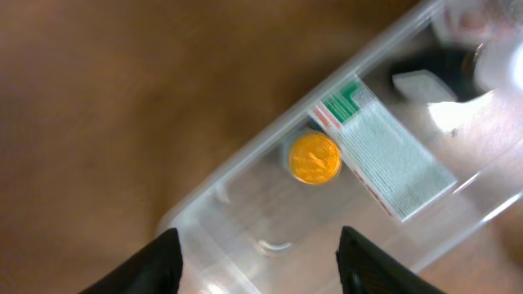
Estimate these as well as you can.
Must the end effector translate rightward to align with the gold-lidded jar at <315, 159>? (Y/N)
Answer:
Y
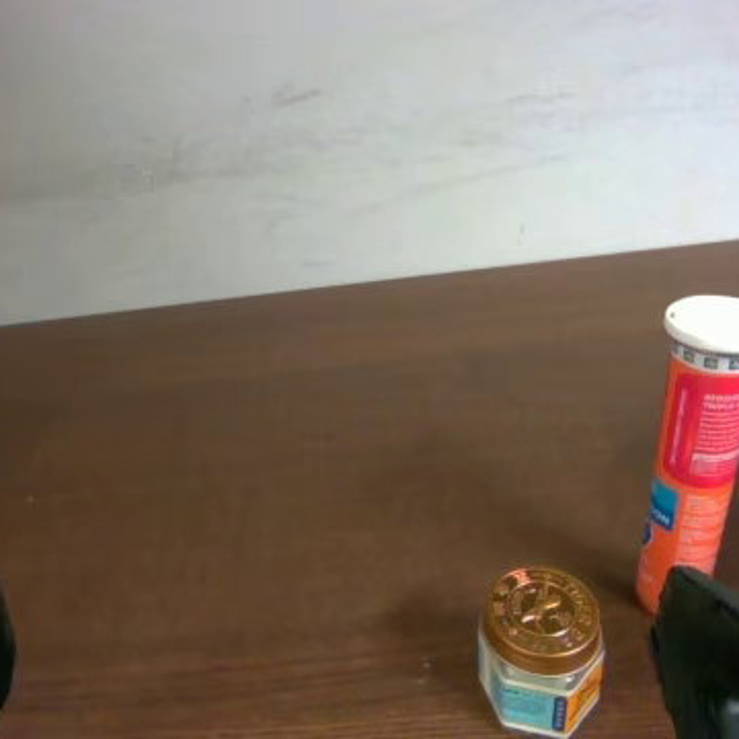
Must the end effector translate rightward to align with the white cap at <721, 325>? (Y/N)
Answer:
Y
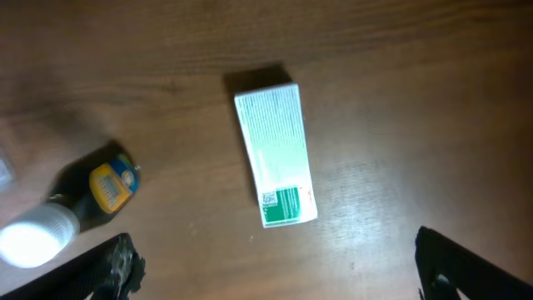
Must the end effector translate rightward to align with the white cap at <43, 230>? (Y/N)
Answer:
N
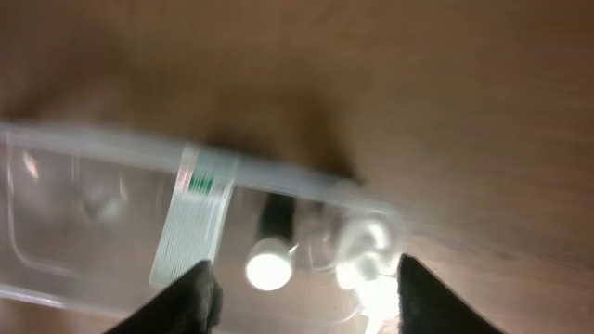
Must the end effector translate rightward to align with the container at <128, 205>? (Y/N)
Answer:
N
